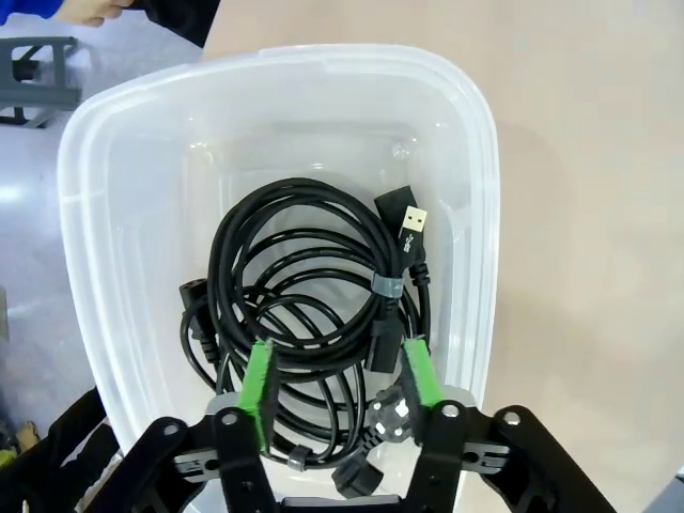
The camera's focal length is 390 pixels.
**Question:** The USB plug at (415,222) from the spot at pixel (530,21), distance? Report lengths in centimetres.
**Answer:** 16.3

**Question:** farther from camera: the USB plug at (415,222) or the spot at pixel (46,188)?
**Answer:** spot at pixel (46,188)

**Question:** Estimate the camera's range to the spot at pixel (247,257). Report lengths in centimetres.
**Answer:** 25.3

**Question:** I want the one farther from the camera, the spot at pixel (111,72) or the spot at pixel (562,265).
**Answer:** spot at pixel (111,72)

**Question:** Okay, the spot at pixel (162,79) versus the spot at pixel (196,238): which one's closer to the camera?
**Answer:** spot at pixel (162,79)

